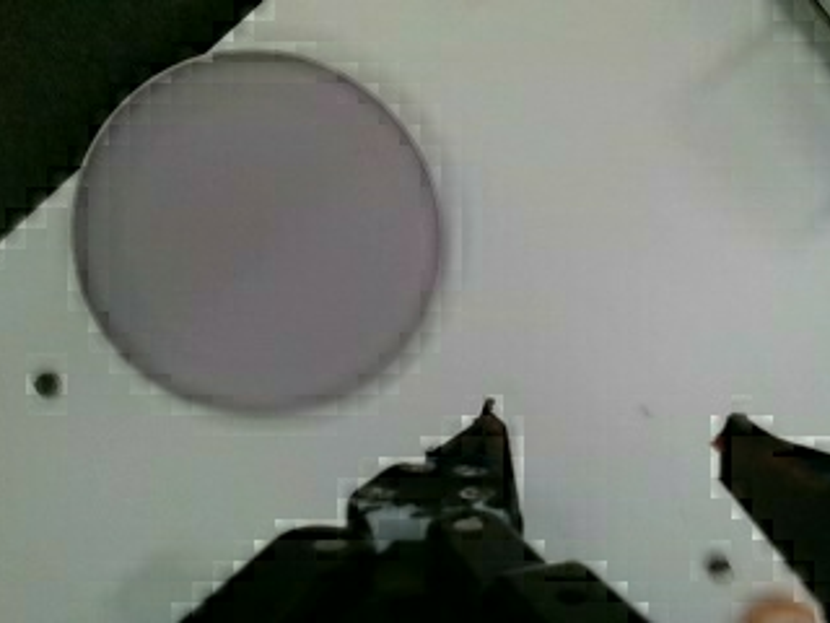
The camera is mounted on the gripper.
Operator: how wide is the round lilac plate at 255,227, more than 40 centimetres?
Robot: No.
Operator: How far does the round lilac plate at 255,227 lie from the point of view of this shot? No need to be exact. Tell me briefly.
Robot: That's 50 centimetres.
